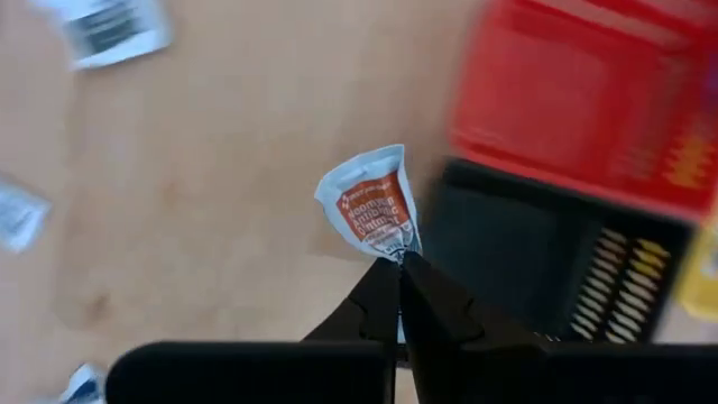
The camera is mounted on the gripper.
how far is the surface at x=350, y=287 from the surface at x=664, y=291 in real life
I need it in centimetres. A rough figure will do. 18
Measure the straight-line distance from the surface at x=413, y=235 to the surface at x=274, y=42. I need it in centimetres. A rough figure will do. 15
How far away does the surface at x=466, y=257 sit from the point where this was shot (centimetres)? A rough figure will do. 24
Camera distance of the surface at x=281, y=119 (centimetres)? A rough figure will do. 21
